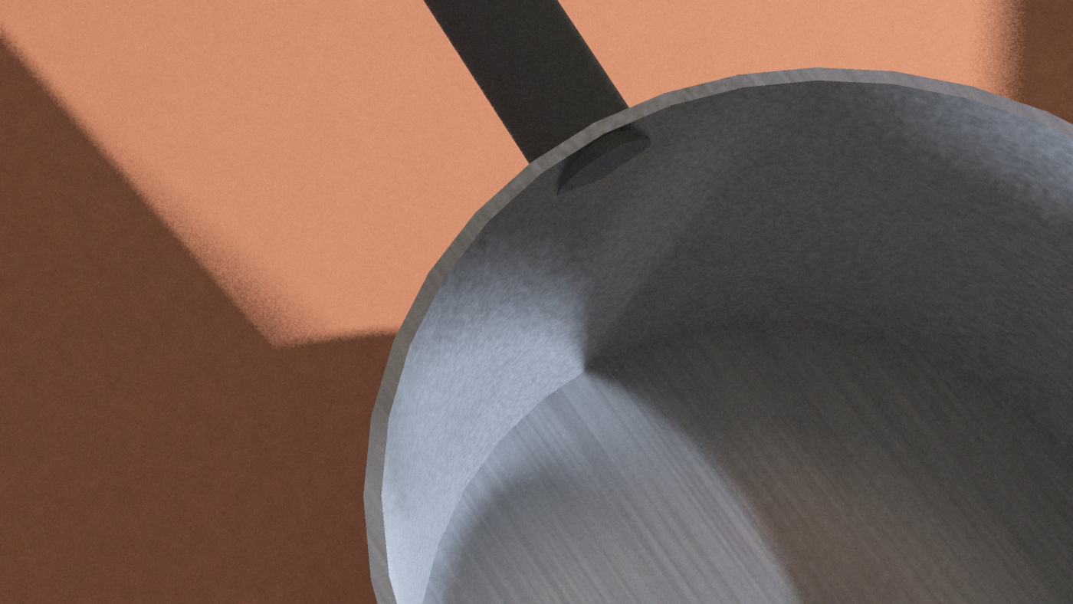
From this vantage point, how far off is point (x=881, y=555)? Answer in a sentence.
The picture puts point (x=881, y=555) at a depth of 41.2 cm.
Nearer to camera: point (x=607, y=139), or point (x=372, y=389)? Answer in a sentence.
Of point (x=607, y=139) and point (x=372, y=389), the lower depth value goes to point (x=607, y=139).
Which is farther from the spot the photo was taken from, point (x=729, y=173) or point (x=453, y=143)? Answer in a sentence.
Comparing point (x=453, y=143) and point (x=729, y=173), the more distant object is point (x=453, y=143).
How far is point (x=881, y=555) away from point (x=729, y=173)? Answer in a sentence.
The 3D distance between point (x=881, y=555) and point (x=729, y=173) comes to 9.2 cm.
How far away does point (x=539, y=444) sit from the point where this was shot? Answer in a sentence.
The distance between the lens and point (x=539, y=444) is 42.4 cm.
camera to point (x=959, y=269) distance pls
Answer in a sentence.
The depth of point (x=959, y=269) is 40.5 cm.
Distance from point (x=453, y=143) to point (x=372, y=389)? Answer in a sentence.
Measured in 3D, the distance from point (x=372, y=389) to point (x=453, y=143) is 6.9 cm.
